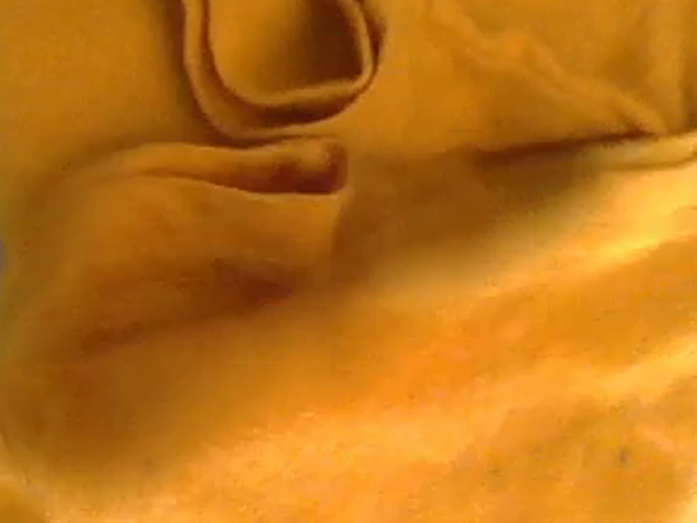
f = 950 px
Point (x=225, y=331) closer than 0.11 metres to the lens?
Nope
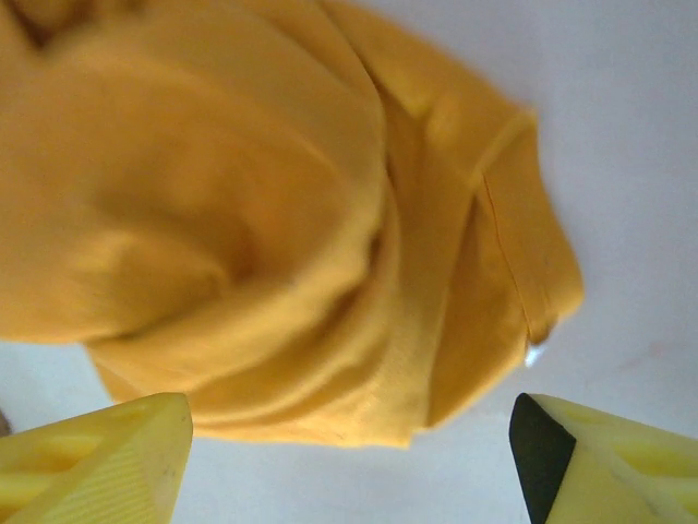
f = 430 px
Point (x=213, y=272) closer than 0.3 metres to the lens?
Yep
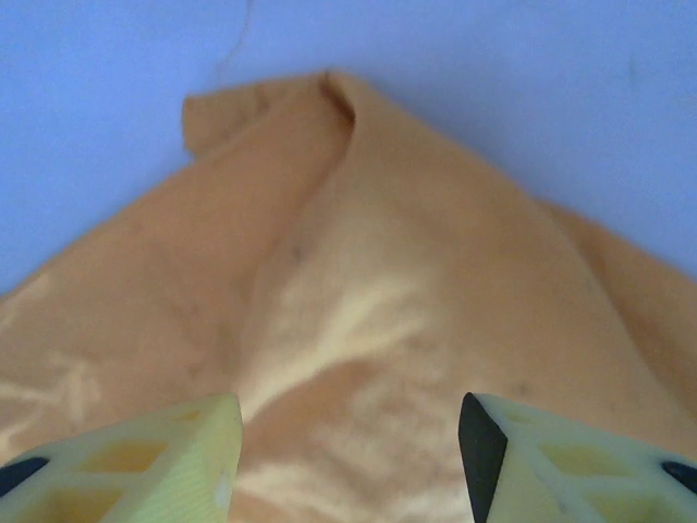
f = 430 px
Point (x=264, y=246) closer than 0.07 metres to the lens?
Nope
